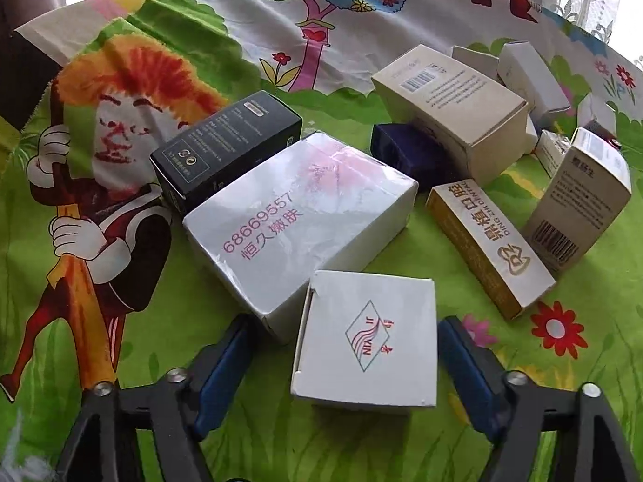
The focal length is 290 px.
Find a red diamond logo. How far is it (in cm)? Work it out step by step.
Pixel: (367, 338)
Edge pixels: (351, 324), (382, 347)
Size in the image = √((382 - 351)² + (347 - 324)²) = 39 px
True size ≈ 1.1 cm
Depth = focal length × true size / size in the image = 290 × 1.1 / 39 = 8.2 cm
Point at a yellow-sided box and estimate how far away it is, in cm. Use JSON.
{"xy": [488, 245], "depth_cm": 12.7}
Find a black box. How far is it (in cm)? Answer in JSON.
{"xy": [225, 152], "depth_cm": 13.2}
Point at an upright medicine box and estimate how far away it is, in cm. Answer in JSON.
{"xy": [579, 199], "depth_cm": 10.5}
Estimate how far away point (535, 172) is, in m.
0.190
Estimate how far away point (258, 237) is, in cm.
10.8
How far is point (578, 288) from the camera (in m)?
0.129
